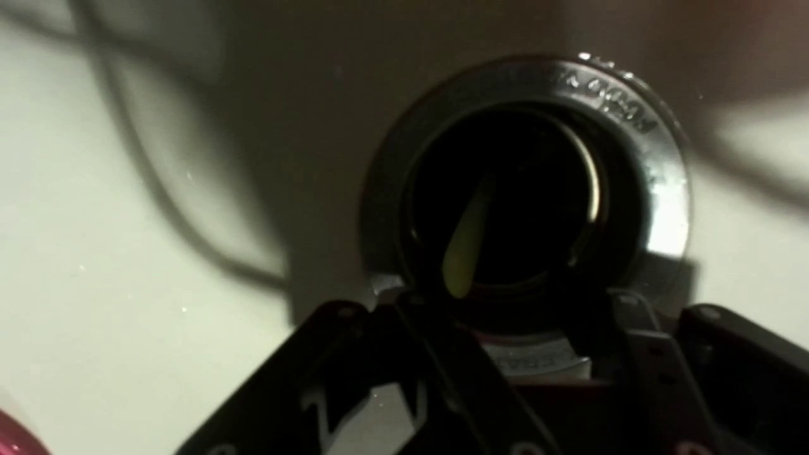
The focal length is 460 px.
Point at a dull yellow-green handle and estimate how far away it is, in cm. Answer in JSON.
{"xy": [465, 256], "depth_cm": 16.8}
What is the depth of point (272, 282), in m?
0.16
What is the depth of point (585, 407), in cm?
8.9
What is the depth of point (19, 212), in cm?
15.2
